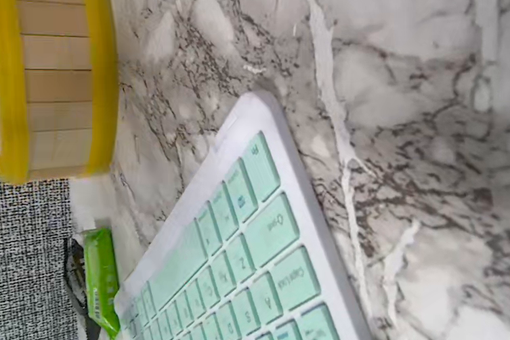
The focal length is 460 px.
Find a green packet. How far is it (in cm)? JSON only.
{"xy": [100, 257], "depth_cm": 31.4}
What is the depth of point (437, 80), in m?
0.087
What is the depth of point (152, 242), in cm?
24.2
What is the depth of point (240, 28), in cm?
14.7
